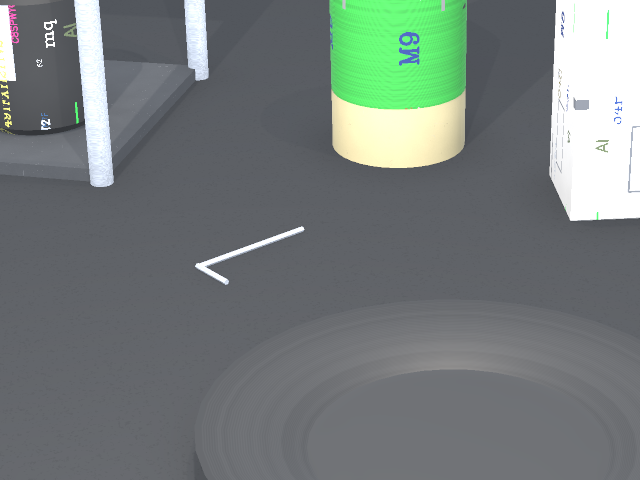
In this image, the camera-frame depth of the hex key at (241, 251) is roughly 95.8 cm.
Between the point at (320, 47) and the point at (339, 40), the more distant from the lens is the point at (320, 47).
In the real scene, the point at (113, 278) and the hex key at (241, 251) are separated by 7.6 cm, point to point.
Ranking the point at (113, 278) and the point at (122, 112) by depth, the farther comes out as the point at (122, 112).
